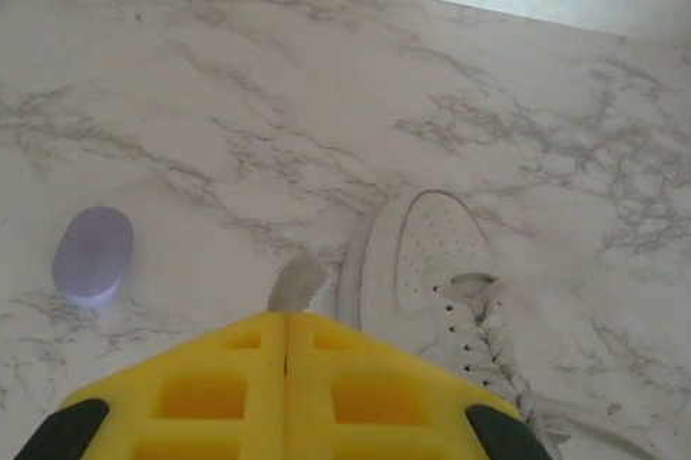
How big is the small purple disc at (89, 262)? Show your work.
Real size ~ 6.0 cm
Edges: (71, 302), (114, 209)
Apparent size = sqrt((114 - 71)**2 + (302 - 209)**2) = 102 px
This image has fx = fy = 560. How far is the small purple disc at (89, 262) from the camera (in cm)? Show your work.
Distance from the camera = focal length * real size / apparent size = 560 * 6.0 / 102 = 32.9 cm
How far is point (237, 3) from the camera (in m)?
0.500
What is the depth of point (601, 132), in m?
0.536
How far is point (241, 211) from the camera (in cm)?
39.6
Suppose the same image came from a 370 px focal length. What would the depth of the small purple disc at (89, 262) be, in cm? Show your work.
Distance from the camera = focal length * real size / apparent size = 370 * 6.0 / 102 = 21.8 cm
